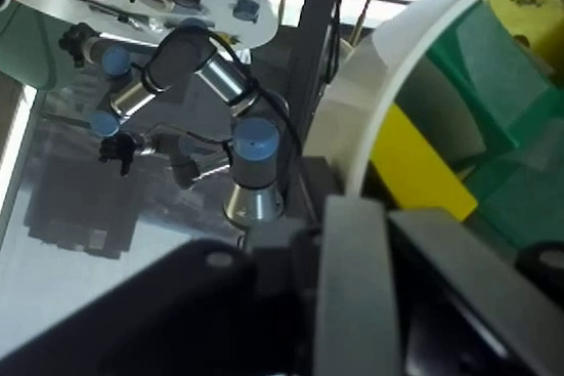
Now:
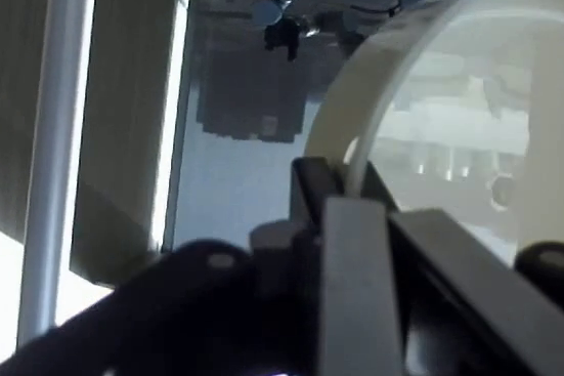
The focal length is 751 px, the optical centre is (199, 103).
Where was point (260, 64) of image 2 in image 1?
[97, 175]
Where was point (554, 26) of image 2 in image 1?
hidden
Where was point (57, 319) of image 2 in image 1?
out of view
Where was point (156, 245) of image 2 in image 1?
out of view
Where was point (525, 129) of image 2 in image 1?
hidden
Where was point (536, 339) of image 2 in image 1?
on the gripper
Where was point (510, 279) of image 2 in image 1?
on the gripper
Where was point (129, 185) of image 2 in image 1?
out of view
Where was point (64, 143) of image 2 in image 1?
out of view
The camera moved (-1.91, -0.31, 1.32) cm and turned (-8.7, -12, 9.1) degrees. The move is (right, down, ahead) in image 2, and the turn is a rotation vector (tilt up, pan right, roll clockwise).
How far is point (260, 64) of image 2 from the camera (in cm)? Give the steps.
In image 1: (97, 175)
Lens distortion: small
Corrected for the turn = (97, 175) rotated by (8.7, 12, -9.1) degrees = (258, 63)
Parallax in x = 258 − 260 = -2 px, too small to triangulate
Depth ≈ 402.3 cm
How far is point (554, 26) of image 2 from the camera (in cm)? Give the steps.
In image 1: hidden, so can't triangulate
Depth ≈ 19.6 cm
